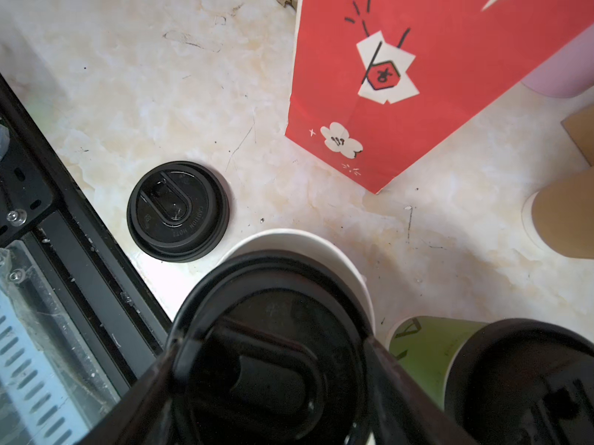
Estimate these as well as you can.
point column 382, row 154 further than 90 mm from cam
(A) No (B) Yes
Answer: (B)
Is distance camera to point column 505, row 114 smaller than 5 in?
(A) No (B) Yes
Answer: (A)
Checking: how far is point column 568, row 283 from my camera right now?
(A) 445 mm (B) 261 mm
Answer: (B)
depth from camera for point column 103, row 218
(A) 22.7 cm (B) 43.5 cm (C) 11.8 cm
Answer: (A)
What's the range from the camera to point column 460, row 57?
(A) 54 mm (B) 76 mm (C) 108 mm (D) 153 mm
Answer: (C)
